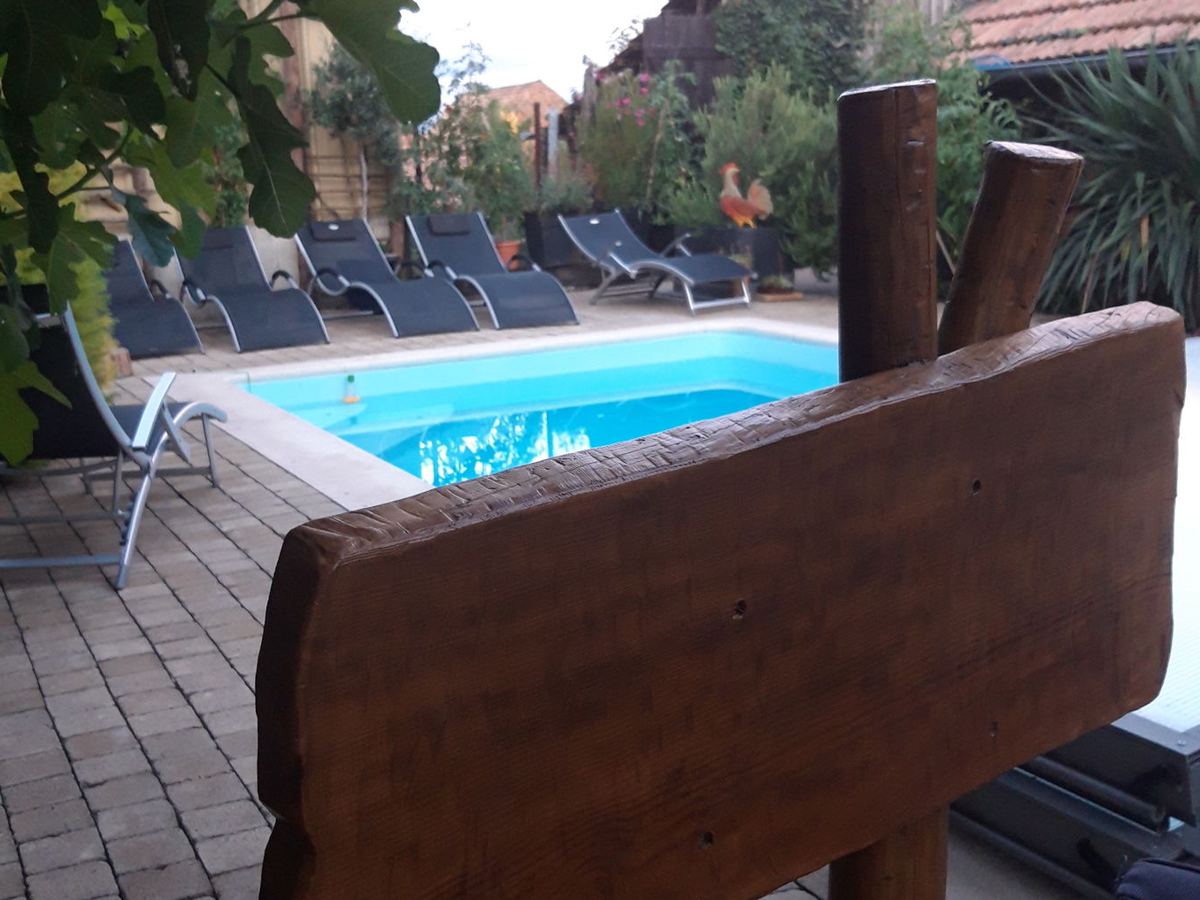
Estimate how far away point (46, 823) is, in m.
2.703
